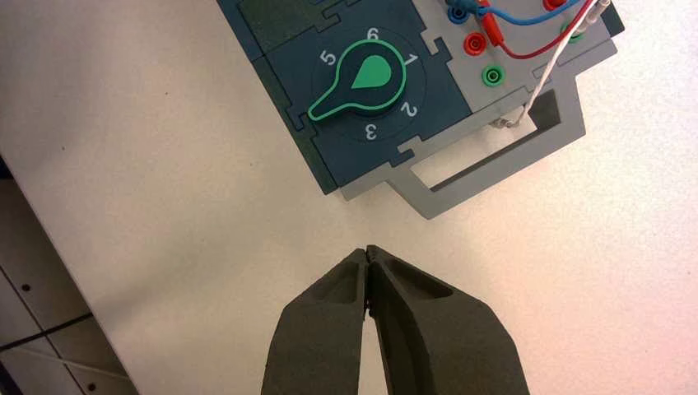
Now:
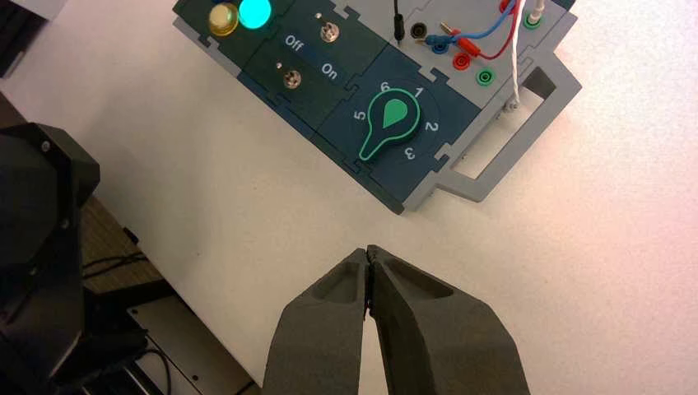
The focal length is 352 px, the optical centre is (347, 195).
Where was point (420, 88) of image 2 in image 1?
[414, 56]
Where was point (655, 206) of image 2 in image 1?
[578, 272]
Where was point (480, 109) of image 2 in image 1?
[471, 112]
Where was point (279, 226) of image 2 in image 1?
[183, 152]
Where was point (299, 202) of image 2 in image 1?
[217, 132]
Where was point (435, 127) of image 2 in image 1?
[413, 113]
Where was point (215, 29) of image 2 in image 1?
out of view
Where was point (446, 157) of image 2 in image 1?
[411, 153]
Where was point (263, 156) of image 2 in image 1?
[190, 57]
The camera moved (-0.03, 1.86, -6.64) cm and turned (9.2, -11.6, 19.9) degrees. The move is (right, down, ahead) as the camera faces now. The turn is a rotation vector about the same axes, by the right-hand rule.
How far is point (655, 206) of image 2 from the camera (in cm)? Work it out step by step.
Same point in image 1: (578, 272)
Lens distortion: small
With the camera's turn undone = (578, 272) rotated by (-9.2, 11.6, -19.9) degrees = (735, 235)
Disparity in x = 735 - 655 = 80 px
Pixels from centre = 735 - 347 = 388 px
Depth = (focal length * move right - pixels from centre * move ahead) / disparity = (352 * (-0.03) - 388 * (-6.64)) / 80 = (-10.56 - (-2576.32)) / 80 = 2565.76 / 80 = 32.1 cm
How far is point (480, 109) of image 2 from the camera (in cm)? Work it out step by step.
Same point in image 1: (471, 112)
Lens distortion: small
With the camera's turn undone = (471, 112) rotated by (-9.2, 11.6, -19.9) degrees = (522, 113)
Disparity in x = 522 - 480 = 42 px
Pixels from centre = 522 - 347 = 175 px
Depth = (focal length * move right - pixels from centre * move ahead) / disparity = (352 * (-0.03) - 175 * (-6.64)) / 42 = (-10.56 - (-1162)) / 42 = 1151.44 / 42 = 27.4 cm
